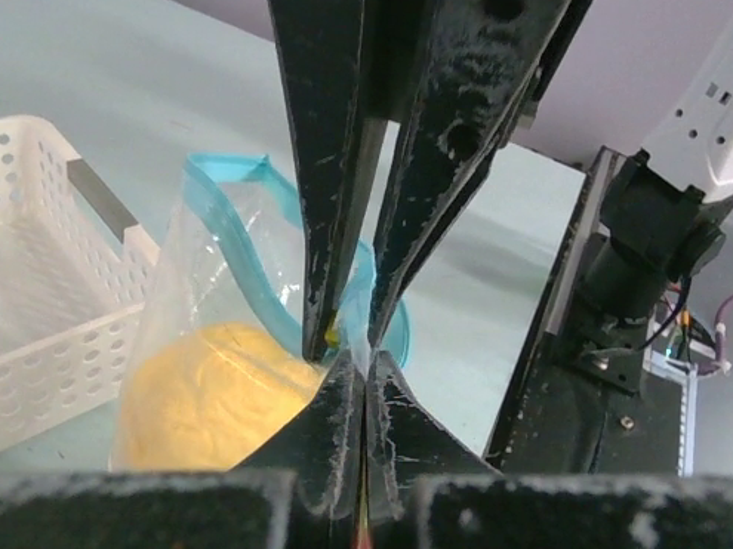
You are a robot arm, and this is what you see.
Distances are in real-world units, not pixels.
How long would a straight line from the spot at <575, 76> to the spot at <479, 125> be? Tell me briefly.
71.2 centimetres

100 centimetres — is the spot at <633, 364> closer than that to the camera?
yes

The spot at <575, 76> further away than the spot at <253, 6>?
no

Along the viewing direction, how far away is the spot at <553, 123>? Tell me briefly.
About 81.7 centimetres from the camera.

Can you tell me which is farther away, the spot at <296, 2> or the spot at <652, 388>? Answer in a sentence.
The spot at <652, 388> sits farther back.

